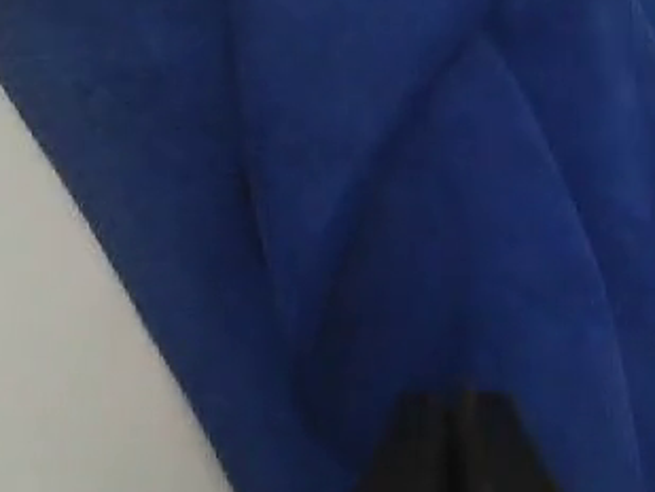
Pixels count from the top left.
Input: Calculate the distance from the surface at (581, 365) to the surface at (179, 45).
a. 491 mm b. 255 mm c. 132 mm
Output: c
Input: The surface at (170, 420) and the surface at (463, 98): distance?
a. 61 mm b. 113 mm
Output: b
Input: What depth does the camera see the surface at (179, 45) at?
a. 433 mm b. 265 mm
Output: b
Input: How far into the scene is the surface at (435, 32), counting from the camera?
a. 441 mm b. 282 mm
Output: b
Input: Tell me the distance from the viewpoint to the surface at (170, 420).
a. 91 mm b. 152 mm c. 425 mm d. 254 mm
Output: d
